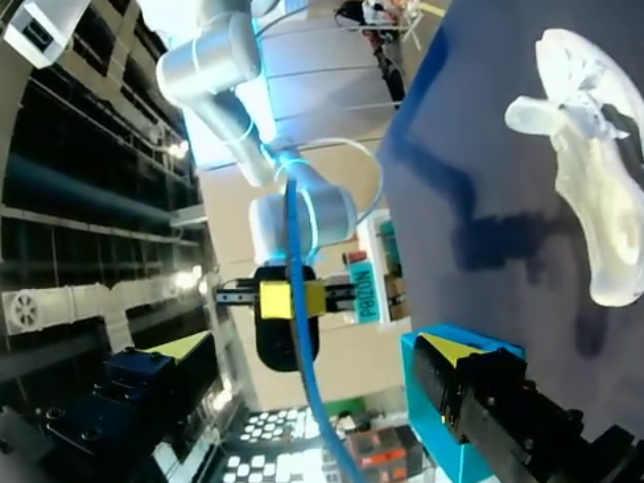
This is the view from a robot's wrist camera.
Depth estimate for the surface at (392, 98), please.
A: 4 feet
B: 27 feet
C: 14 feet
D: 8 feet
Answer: D
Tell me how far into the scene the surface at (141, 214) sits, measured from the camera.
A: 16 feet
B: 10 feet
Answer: A
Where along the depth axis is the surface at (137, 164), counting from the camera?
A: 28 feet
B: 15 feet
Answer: B
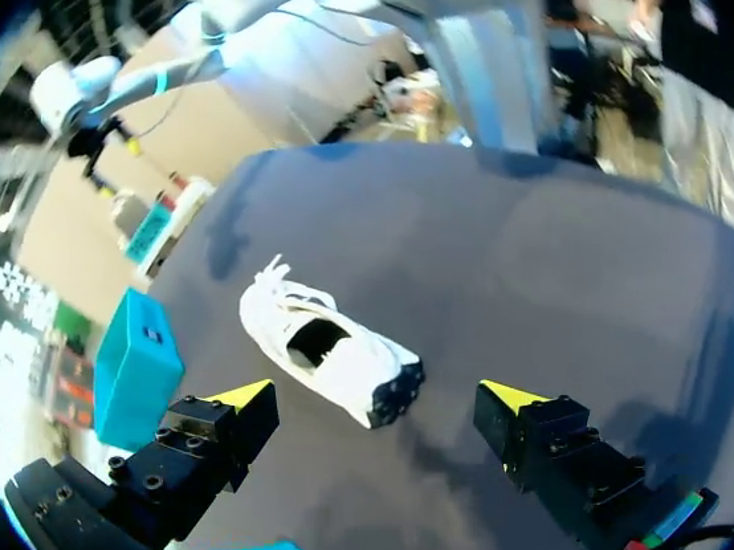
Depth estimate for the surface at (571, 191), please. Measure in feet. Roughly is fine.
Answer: 1 foot
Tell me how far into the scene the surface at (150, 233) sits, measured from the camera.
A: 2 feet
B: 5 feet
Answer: B
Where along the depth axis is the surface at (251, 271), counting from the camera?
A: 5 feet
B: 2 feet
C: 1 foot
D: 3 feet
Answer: B
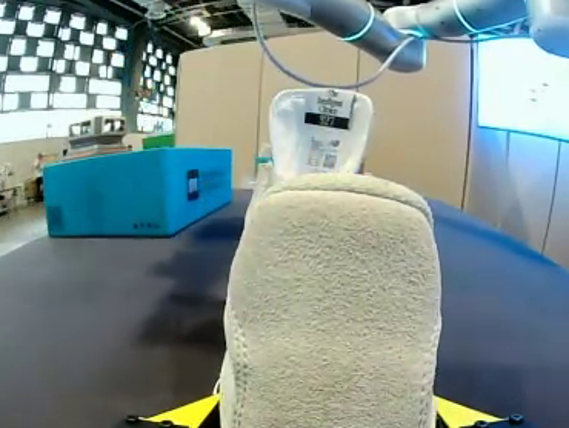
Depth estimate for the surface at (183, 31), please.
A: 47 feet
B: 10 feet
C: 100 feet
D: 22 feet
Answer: D
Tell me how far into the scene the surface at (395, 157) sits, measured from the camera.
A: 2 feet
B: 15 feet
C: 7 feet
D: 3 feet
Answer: C
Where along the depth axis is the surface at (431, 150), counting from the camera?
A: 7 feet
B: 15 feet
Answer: A
